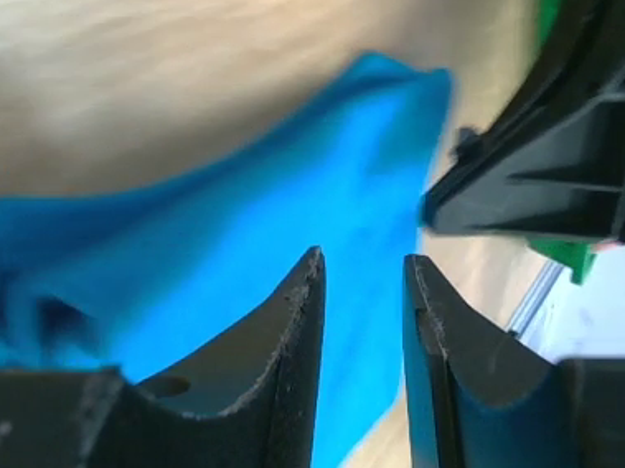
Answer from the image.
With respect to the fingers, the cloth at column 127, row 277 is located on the left.
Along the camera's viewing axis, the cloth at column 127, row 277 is 15.8 cm out.
